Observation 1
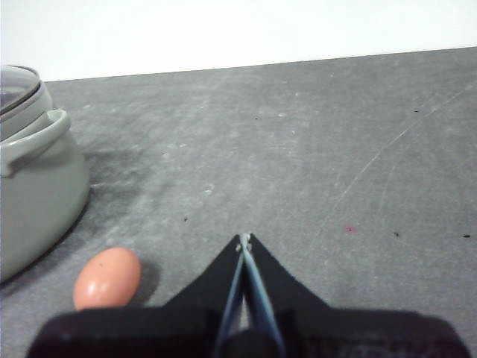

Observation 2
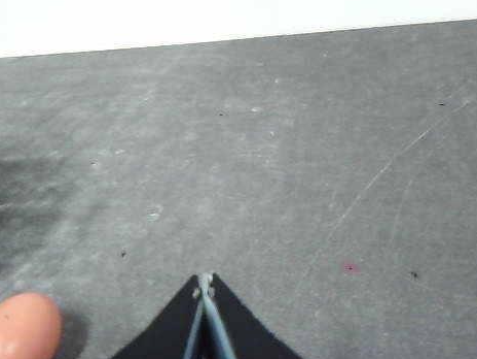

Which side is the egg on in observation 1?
left
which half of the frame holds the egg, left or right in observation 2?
left
